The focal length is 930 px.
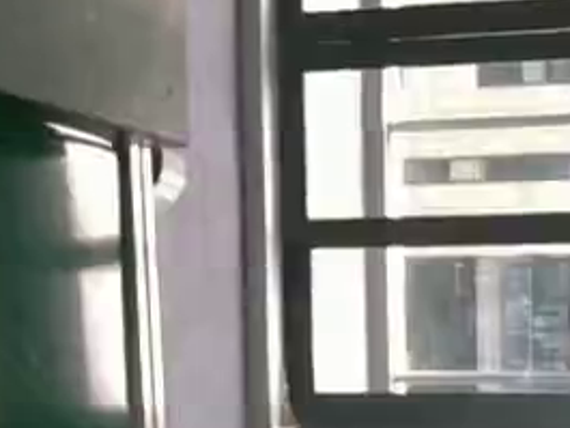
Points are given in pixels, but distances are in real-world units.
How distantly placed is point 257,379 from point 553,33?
116.6 centimetres

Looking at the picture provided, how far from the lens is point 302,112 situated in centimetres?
261.7

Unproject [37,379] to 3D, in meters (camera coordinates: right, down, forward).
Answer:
(-0.171, 0.118, 0.682)

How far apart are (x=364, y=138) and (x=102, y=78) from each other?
74.04 inches

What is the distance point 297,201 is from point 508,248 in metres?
0.59

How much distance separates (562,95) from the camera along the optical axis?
237.6 centimetres

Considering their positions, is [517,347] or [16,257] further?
[517,347]

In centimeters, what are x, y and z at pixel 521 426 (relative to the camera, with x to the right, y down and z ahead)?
(60.1, 53.9, 227.3)

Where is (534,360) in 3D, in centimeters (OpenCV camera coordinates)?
(63.6, 36.9, 229.1)

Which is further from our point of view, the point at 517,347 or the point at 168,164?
the point at 517,347

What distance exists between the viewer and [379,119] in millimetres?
2542

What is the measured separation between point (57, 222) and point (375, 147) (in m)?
1.87

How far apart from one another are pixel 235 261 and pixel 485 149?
2.316 ft

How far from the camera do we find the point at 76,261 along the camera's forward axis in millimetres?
736

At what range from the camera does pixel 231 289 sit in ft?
7.75

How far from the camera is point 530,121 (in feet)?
7.86

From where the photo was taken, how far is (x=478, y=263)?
2386 millimetres

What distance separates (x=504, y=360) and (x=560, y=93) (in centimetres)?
70.3

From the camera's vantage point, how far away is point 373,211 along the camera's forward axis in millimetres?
2509

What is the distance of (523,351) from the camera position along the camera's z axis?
230.7 centimetres
